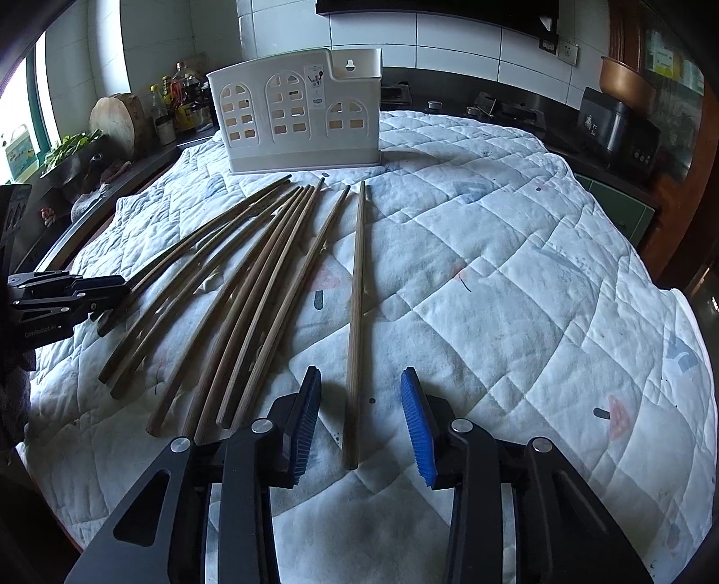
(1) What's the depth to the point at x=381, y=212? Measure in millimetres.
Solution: I'd estimate 221 millimetres.
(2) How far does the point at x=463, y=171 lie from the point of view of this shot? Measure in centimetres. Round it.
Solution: 28 centimetres, roughly.
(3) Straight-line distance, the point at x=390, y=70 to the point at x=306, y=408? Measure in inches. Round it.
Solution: They're about 45 inches apart.
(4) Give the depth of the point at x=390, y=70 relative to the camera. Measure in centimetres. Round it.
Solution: 76 centimetres.
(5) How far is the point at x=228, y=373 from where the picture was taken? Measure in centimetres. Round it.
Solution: It's roughly 13 centimetres from the lens.
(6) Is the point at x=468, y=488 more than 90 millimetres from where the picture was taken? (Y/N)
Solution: N
